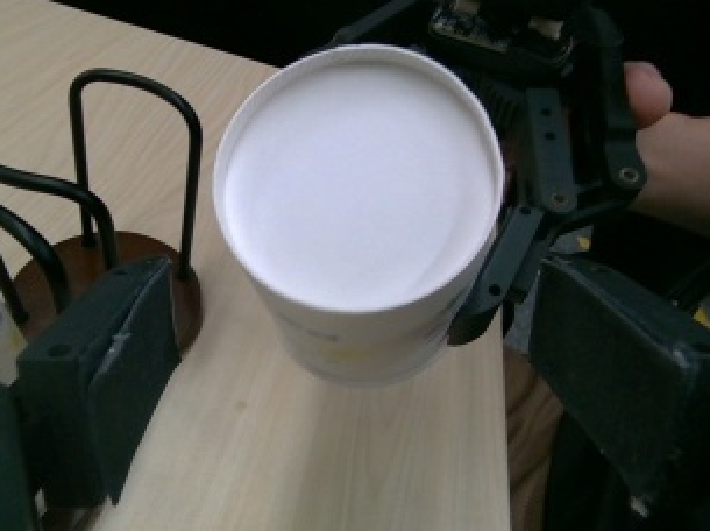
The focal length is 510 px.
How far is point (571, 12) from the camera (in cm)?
16.3
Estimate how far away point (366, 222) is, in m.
0.09
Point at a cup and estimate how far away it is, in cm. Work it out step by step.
Position in the image: (357, 182)
Edges: (250, 277), (494, 137)
Span in the image = sqrt((494 - 250)^2 + (277 - 137)^2) = 281 px
True span ≈ 5.1 cm
Depth = focal length * true span / span in the image = 510 * 5.1 / 281 = 9.3 cm
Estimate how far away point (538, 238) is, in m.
0.14
